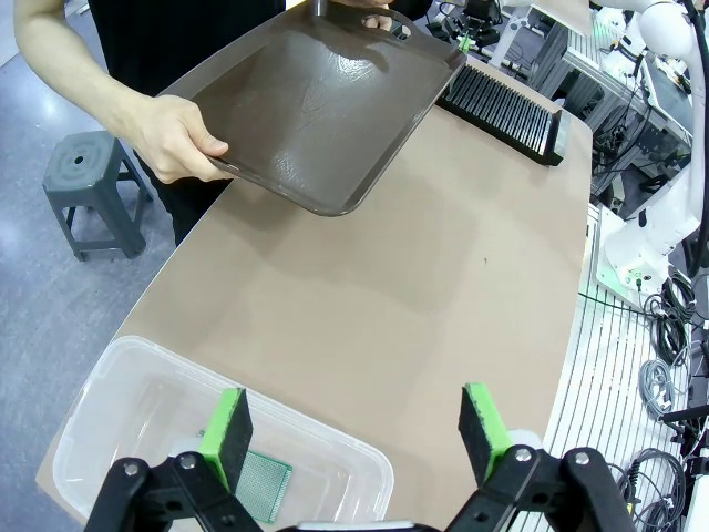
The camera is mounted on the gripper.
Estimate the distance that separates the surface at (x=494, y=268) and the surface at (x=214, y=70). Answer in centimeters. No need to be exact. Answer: ~51 centimeters
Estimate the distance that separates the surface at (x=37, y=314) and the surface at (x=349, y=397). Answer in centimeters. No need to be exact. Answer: ~143 centimeters
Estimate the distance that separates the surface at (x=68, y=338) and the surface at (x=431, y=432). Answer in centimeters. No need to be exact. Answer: ~137 centimeters
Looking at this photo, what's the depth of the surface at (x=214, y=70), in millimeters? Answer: ~465 millimeters
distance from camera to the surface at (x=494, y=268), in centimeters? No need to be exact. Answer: ~61 centimeters
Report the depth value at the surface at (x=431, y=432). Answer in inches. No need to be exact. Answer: ~19 inches
